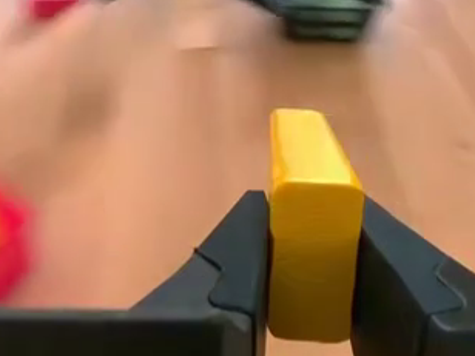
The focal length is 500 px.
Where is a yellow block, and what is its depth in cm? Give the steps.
Location: (318, 196)
Endpoints: (270, 225), (359, 226)
Span in the image = √((359 − 270)² + (226 − 225)²) = 89 px
True span ≈ 1.5 cm
Depth = focal length × true span ÷ span in the image = 500 × 1.5 ÷ 89 = 8.4 cm
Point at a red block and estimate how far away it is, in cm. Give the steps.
Location: (47, 0)
Endpoints: (29, 7), (77, 2)
Span in the image = √((77 − 29)² + (7 − 2)²) = 48 px
True span ≈ 5.1 cm
Depth = focal length × true span ÷ span in the image = 500 × 5.1 ÷ 48 = 53.1 cm
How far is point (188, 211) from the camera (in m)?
0.39
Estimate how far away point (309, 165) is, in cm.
8.9
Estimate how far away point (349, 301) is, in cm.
8.4
